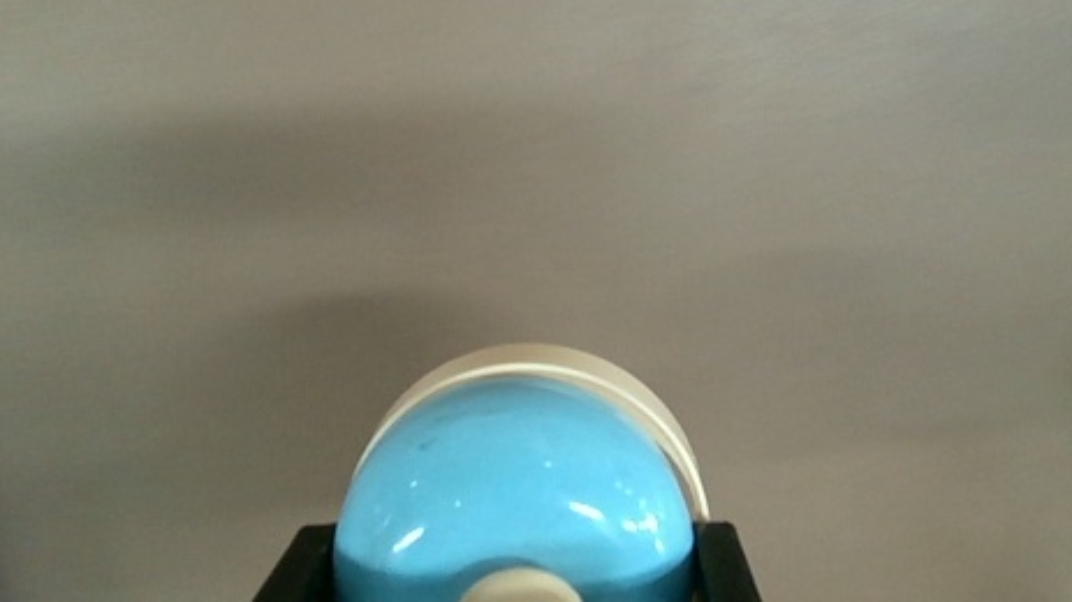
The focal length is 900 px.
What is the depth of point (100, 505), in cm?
27.3
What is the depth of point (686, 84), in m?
0.258
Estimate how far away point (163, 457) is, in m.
0.271
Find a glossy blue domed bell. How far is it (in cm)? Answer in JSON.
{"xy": [517, 591], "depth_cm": 12.4}
